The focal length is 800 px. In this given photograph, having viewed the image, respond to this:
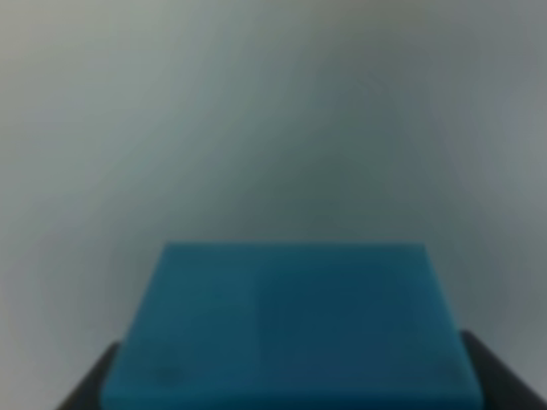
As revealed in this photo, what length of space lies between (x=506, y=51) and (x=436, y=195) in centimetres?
4.4

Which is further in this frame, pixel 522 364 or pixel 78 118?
pixel 522 364

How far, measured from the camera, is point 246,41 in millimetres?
207

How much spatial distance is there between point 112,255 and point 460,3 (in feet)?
0.38

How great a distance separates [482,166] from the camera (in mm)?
232

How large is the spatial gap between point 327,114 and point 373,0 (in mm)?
32

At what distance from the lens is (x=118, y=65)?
0.20 metres

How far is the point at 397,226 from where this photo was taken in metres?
0.23

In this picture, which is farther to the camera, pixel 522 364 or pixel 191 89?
pixel 522 364

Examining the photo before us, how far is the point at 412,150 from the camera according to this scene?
22.6 cm

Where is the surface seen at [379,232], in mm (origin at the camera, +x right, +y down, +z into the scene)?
(30, 8, 230)

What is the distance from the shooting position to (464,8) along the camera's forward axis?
0.21m

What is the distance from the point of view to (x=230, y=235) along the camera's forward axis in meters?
0.22

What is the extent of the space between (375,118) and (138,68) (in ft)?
0.22

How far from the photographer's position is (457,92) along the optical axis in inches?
8.77

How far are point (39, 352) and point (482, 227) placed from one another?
0.13m

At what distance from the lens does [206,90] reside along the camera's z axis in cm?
21.0

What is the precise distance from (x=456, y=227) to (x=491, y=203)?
13mm

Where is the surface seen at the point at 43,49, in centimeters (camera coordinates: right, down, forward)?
(-5.8, -3.9, 19.9)

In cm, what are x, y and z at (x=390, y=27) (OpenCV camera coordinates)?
(3.1, -4.7, 21.3)
